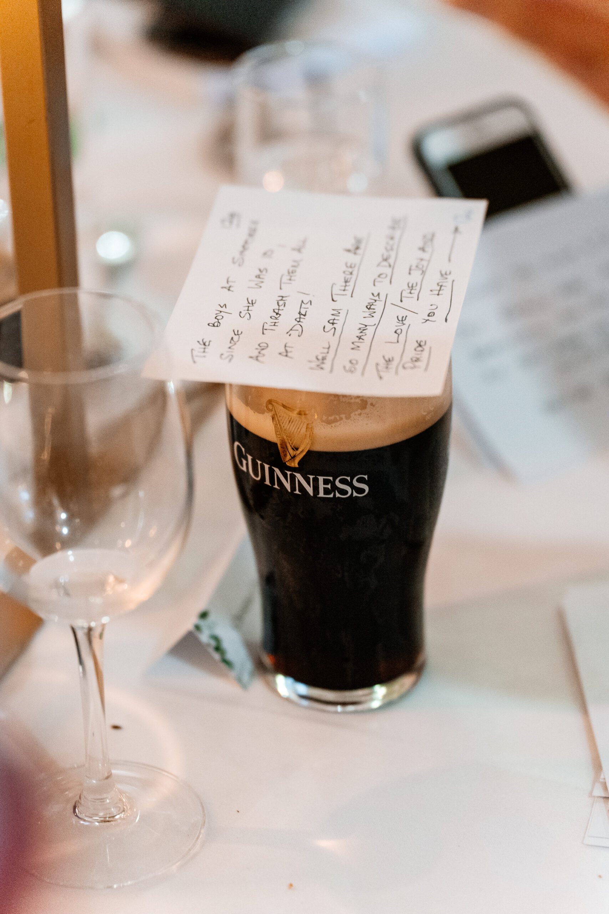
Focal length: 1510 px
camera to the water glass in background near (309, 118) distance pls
93.9 cm

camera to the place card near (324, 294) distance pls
55.4 cm

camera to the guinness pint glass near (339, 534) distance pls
57.7 cm

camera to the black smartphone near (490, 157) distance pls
86.3 cm

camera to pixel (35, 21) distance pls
56.1 cm

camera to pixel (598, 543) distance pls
72.1 cm

